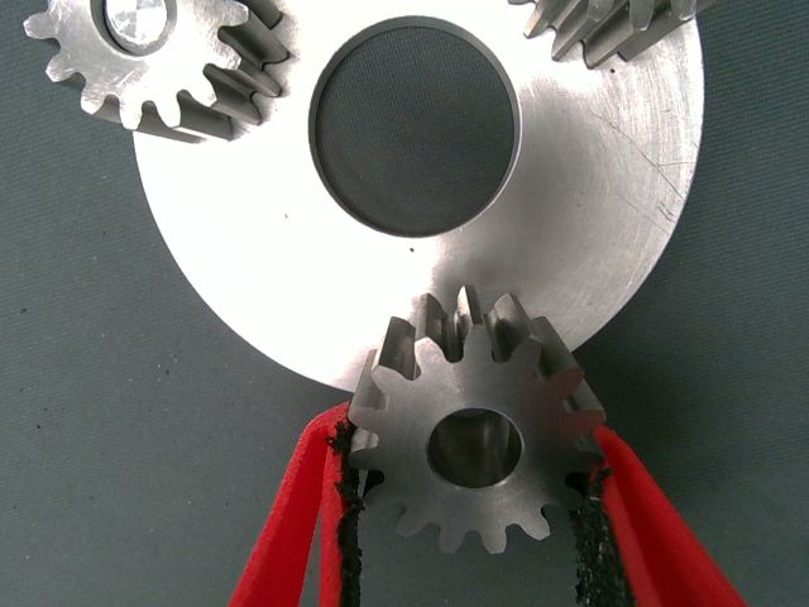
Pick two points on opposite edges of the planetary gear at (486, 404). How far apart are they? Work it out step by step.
Physical span: about 4.5 cm
Opposite edges: (406, 535), (540, 319)
Apparent span = sqrt((540 - 406)^2 + (535 - 319)^2) = 254 px
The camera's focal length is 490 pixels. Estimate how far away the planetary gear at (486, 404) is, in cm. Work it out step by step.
Depth = focal length * physical span / apparent span = 490 * 4.5 / 254 = 8.7 cm
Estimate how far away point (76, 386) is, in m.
0.140
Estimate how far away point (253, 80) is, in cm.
9.7
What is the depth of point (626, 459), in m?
0.077
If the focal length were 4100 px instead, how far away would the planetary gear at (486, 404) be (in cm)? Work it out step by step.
Depth = focal length * physical span / apparent span = 4100 * 4.5 / 254 = 72.6 cm
